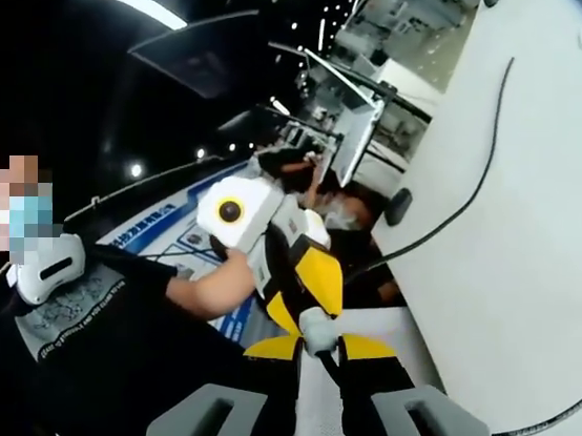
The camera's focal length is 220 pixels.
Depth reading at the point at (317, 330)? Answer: 106 mm
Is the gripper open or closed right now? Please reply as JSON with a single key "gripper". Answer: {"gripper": "open"}
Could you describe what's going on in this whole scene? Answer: The view is tilted and shows an indoor space with a dark ceiling dotted with lights, monitors, and a long white surface with a black cable lying across it. A white and yellow robotic device is near the middle, with a person in a dark printed T-shirt and a face mask to the left. Grey and yellow gripper parts reach in from the bottom edge, and other people can be partly seen in the background.
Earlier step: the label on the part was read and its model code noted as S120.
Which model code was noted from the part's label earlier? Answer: S120
